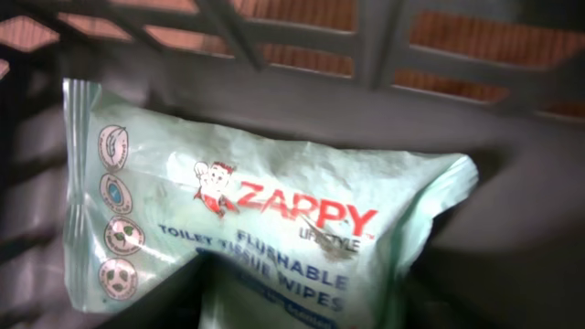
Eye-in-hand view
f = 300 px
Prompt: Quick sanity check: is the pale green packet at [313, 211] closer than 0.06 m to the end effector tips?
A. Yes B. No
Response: A

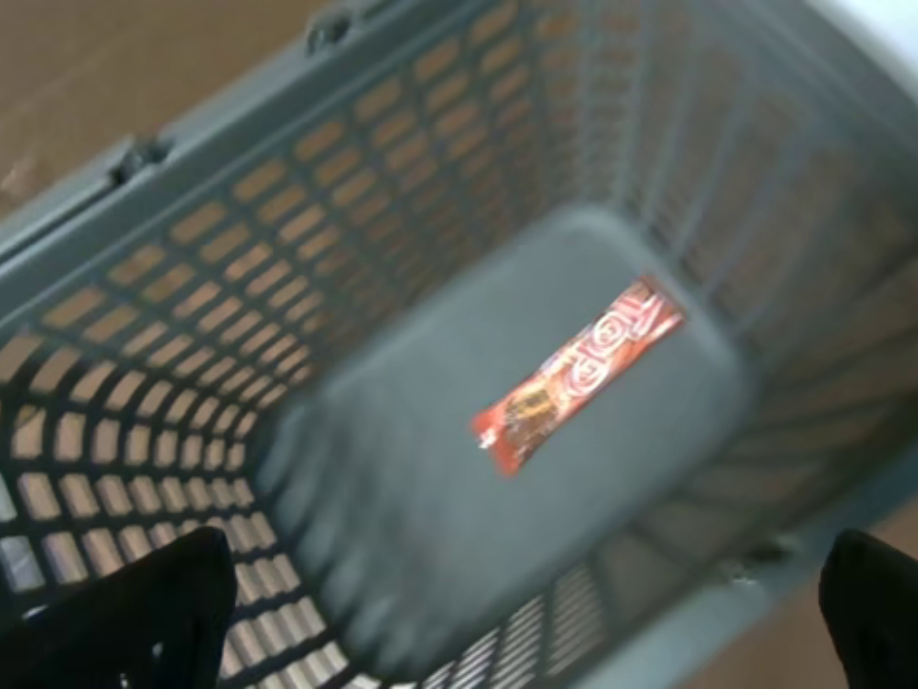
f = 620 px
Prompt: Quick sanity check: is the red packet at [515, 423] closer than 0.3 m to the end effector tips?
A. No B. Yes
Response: A

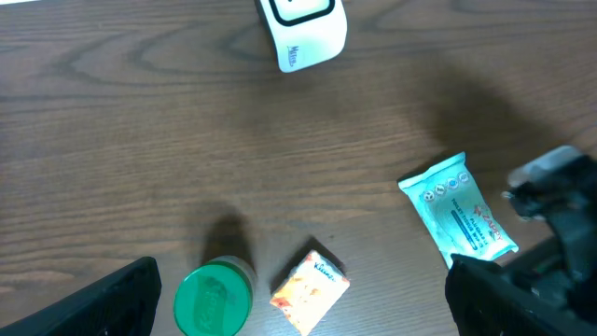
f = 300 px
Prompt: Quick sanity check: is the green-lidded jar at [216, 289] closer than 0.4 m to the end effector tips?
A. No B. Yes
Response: B

